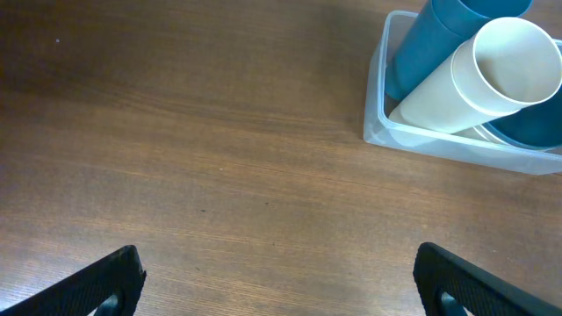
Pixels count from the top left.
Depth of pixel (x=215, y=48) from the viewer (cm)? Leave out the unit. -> 48.8
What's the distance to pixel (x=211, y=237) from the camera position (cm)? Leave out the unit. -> 39.8
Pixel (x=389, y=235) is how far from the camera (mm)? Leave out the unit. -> 413
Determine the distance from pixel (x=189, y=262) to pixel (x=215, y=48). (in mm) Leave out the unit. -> 346
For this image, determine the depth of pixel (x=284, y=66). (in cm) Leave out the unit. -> 48.5
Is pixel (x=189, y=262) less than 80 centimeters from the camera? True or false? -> true
